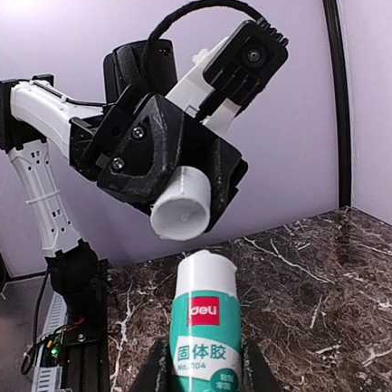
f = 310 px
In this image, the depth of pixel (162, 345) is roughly 9 centimeters.
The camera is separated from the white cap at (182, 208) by 12 centimeters.
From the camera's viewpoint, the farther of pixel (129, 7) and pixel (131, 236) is pixel (131, 236).
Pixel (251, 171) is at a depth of 81 centimeters.
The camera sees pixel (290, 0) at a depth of 70 centimeters.
